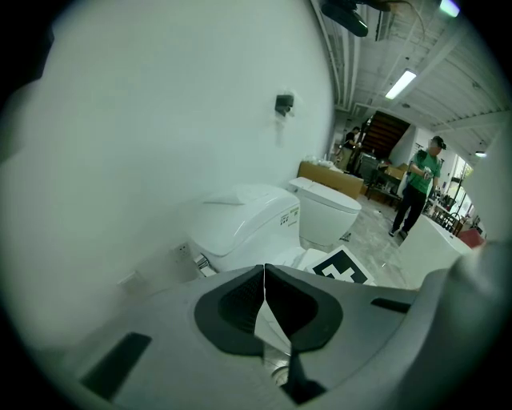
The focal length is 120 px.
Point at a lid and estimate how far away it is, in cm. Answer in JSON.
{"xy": [230, 215], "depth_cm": 25.4}
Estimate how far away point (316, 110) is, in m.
1.327
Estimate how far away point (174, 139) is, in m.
0.301
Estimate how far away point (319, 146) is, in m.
2.319
